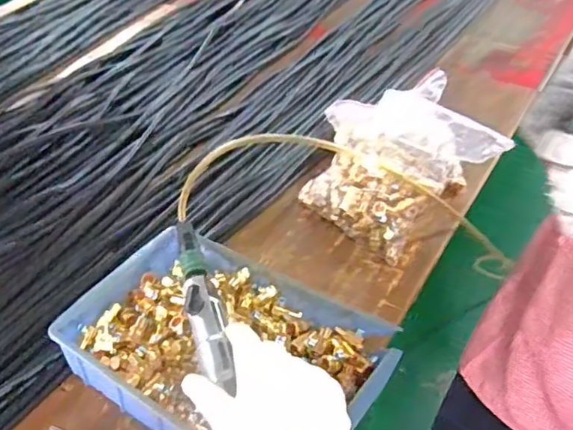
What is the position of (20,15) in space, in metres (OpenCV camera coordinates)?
(-0.609, -0.446, 1.276)

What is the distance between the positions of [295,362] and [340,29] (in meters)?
0.914

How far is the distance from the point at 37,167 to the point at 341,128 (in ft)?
1.529

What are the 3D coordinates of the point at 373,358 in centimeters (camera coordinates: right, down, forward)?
(8.4, 14.4, 55.2)

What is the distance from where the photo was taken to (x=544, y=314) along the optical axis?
0.760 m

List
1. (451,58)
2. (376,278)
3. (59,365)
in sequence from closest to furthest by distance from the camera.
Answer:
(59,365) → (376,278) → (451,58)

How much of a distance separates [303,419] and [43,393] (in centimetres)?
29.7

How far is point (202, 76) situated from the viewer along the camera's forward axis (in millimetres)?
1064

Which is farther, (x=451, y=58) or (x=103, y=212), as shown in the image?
(x=451, y=58)

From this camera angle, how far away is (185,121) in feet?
3.120

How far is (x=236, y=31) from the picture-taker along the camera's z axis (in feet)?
3.939

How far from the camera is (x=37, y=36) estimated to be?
1.209 meters

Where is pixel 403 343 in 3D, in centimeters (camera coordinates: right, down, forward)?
(29.6, 34.0, 146.2)

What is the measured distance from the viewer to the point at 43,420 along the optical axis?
1.722 ft

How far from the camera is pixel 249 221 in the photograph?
2.577 ft

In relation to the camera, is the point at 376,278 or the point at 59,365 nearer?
the point at 59,365

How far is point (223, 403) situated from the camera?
44.5cm

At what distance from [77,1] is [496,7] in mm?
922

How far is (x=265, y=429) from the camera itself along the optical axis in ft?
1.400

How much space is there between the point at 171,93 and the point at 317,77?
26.9 cm

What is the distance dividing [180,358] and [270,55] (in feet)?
2.453

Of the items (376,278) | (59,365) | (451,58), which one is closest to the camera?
(59,365)
